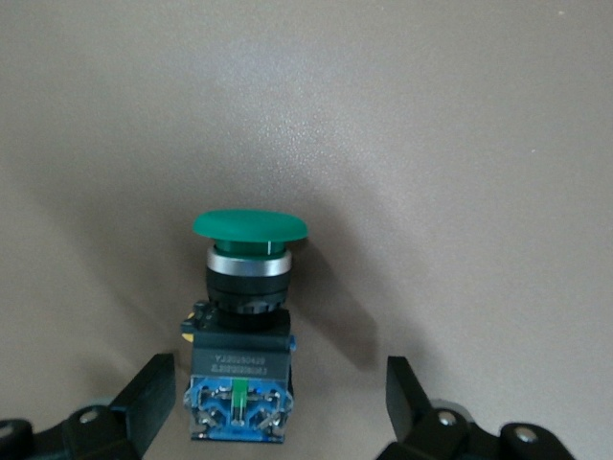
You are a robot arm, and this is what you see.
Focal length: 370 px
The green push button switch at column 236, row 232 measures 16 mm across.
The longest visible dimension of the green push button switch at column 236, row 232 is 37 mm.
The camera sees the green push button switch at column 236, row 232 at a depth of 115 mm.
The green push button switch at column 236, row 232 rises 31 mm from the table.
